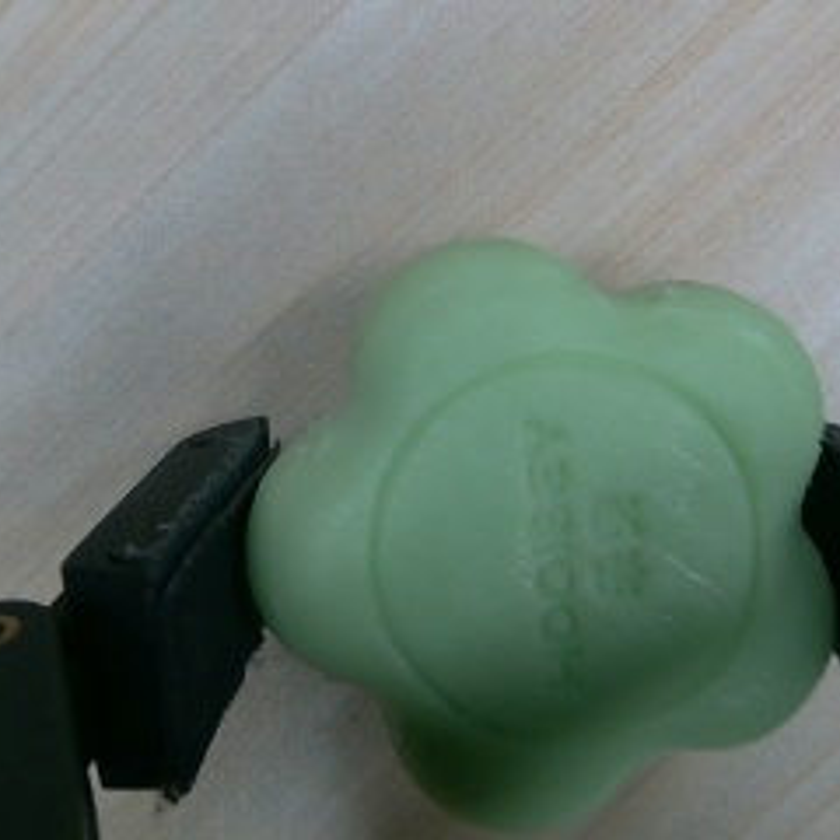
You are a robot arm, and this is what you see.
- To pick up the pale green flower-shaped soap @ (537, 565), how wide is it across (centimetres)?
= 5.4
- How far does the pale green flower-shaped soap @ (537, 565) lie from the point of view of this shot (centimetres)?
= 7.0
